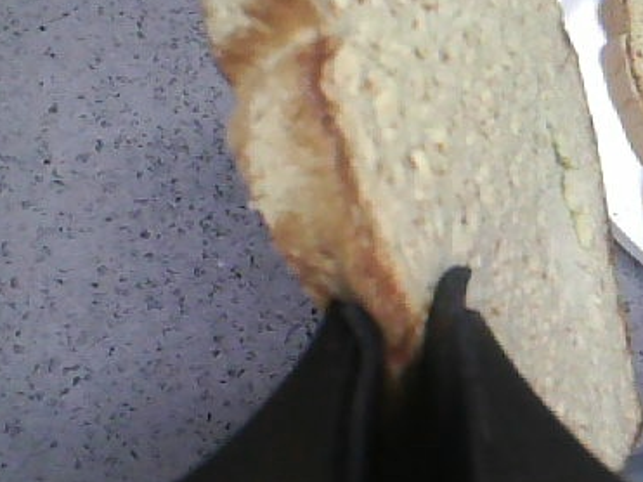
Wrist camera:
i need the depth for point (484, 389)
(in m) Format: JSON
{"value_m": 0.094}

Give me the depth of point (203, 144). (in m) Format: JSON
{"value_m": 0.300}

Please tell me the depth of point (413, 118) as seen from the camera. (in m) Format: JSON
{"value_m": 0.121}

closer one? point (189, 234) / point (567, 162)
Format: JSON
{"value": "point (567, 162)"}

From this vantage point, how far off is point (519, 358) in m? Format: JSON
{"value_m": 0.142}

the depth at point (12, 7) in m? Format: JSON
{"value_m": 0.309}

